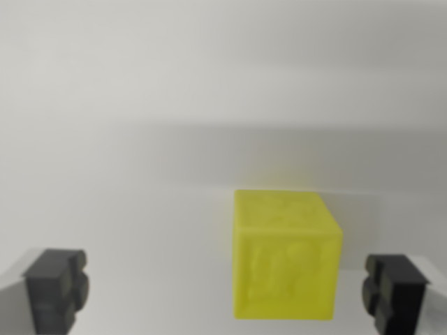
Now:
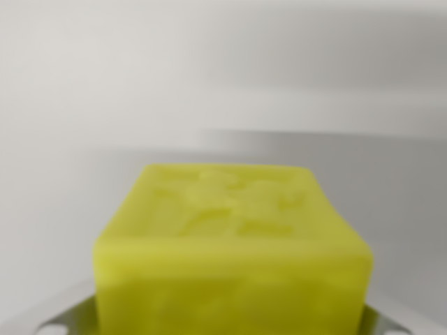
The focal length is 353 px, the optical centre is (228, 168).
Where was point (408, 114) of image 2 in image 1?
[414, 178]
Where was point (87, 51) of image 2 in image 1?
[171, 136]
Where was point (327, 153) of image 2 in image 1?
[351, 206]
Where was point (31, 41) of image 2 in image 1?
[129, 129]
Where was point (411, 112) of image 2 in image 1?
[416, 176]
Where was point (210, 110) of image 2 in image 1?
[262, 176]
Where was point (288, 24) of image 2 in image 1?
[322, 115]
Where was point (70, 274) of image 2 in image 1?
[149, 300]
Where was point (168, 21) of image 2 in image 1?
[232, 113]
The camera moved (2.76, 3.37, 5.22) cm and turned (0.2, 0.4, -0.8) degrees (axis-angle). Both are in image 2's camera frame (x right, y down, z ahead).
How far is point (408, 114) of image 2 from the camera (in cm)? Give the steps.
Same point in image 1: (414, 178)
Lens distortion: small
With the camera's turn undone = (414, 178) rotated by (-0.2, -0.4, 0.8) degrees = (411, 182)
Parallax in y = 182 − 114 = 68 px
Pixels from centre = 182 − 168 = 14 px
Depth = (focal length × move down − pixels from centre × move ahead) / parallax = (353 × 3.37 − 14 × 5.22) / 68 = (1189.61 − 73.08) / 68 = 1116.53 / 68 = 16.4 cm
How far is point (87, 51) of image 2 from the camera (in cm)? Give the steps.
Same point in image 1: (171, 136)
Lens distortion: small
With the camera's turn undone = (171, 136) rotated by (-0.2, -0.4, 0.8) degrees = (169, 136)
Parallax in y = 136 − 51 = 85 px
Pixels from centre = 136 − 168 = -32 px
Depth = (focal length × move down − pixels from centre × move ahead) / parallax = (353 × 3.37 − (-32) × 5.22) / 85 = (1189.61 − (-167.04)) / 85 = 1356.65 / 85 = 16.0 cm
